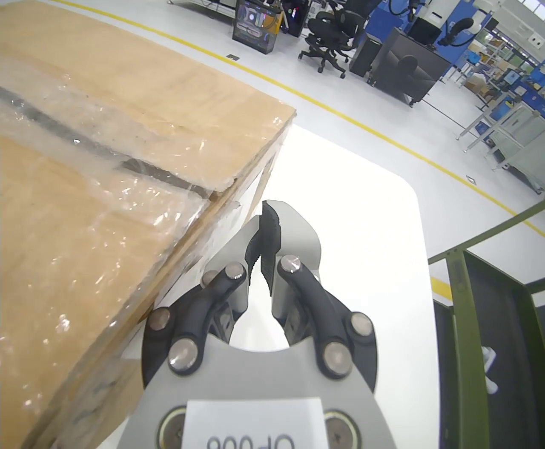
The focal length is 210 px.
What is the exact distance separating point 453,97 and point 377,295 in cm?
537.9

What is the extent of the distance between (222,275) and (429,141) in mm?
2945

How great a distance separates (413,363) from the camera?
24.3cm

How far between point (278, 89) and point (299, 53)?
125.9 centimetres

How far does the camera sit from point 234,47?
6.930ft

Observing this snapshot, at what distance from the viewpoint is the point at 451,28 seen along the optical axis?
6.404 feet

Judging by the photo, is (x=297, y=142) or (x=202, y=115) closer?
(x=202, y=115)

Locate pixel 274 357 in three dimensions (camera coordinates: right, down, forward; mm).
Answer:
(3, 41, 59)

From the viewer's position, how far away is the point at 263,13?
2047 millimetres

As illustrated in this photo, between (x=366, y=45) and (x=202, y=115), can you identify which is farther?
(x=366, y=45)

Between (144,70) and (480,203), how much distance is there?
107.43 inches

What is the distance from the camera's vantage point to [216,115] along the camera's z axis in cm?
13.6

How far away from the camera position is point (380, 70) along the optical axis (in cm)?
238.9

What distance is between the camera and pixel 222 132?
13.0cm

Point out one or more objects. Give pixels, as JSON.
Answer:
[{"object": "dark green metal cart", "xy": [489, 306]}]

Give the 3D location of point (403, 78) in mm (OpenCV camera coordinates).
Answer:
(1689, -1705, 2341)

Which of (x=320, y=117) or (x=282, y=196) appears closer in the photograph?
(x=282, y=196)

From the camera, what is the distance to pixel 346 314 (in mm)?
73
